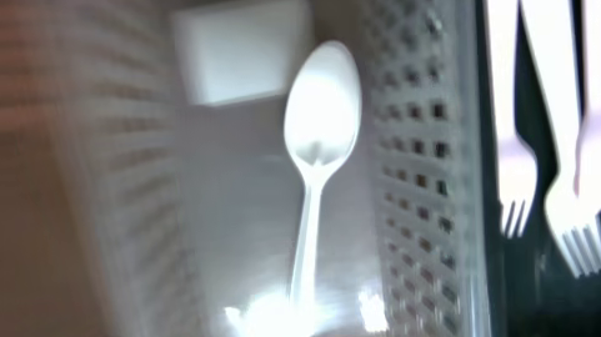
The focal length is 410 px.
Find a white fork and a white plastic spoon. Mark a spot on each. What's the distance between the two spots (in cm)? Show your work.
White fork: pixel (575, 227), depth ≈ 21.8 cm
White plastic spoon: pixel (322, 111), depth ≈ 20.1 cm
Gap in the image plane ≈ 15.2 cm
Depth gap = 21.8 - 20.1 = 1.7 cm
Total distance = √(gap in the image plane² + depth gap²) = √(15.2² + 1.7²) = 15.3 cm
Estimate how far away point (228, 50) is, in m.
0.207
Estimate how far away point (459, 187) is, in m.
0.135
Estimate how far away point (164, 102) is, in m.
0.214
